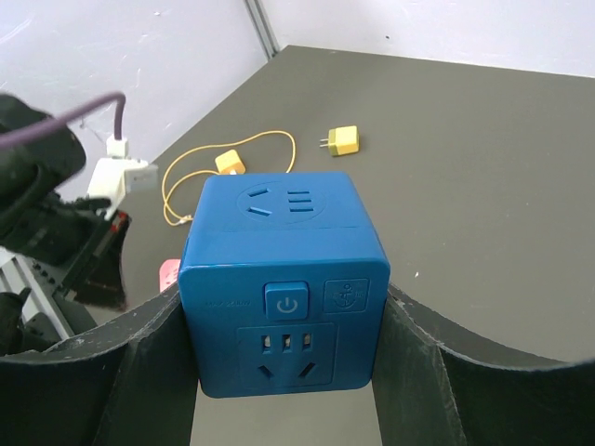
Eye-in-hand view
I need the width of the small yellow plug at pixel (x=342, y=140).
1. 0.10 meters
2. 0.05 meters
2
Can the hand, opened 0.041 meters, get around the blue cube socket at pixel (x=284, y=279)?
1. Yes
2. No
2
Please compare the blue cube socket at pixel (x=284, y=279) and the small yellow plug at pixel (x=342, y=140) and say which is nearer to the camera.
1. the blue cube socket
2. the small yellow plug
1
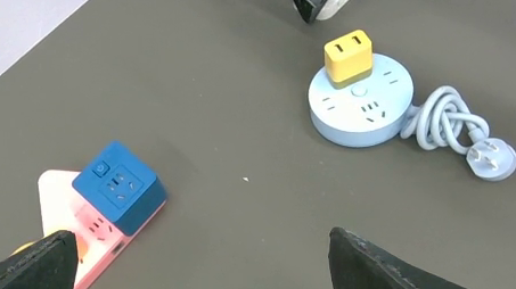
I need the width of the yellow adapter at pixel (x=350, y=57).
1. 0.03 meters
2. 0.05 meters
2
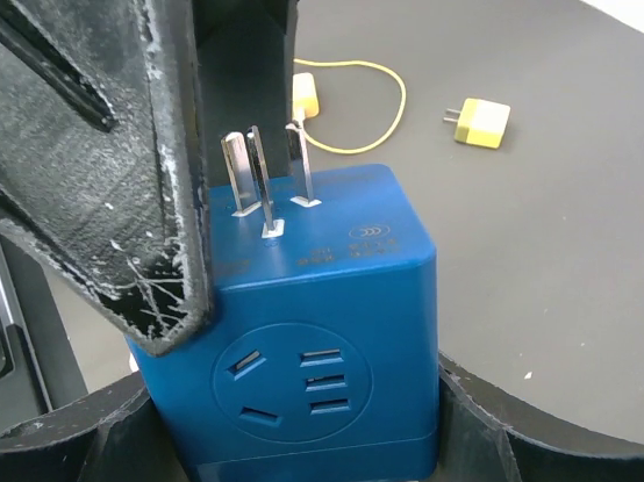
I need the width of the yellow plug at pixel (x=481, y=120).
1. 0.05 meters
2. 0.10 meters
1
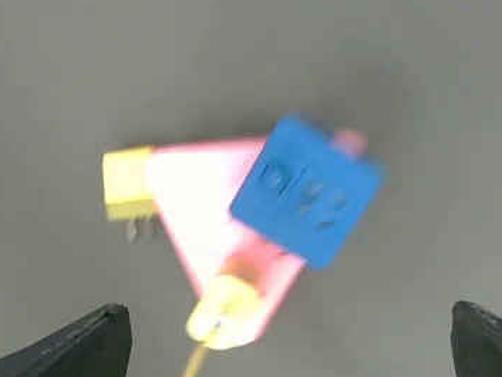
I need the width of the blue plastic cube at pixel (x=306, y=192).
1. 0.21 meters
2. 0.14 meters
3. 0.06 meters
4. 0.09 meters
3
